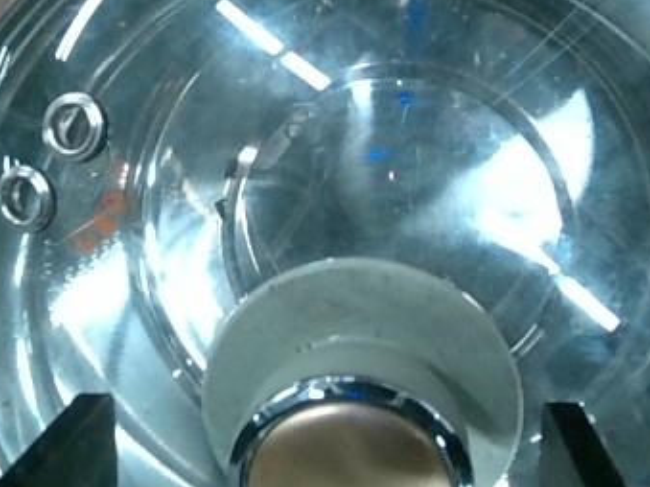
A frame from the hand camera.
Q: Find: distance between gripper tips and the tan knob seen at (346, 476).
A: 3.1 centimetres
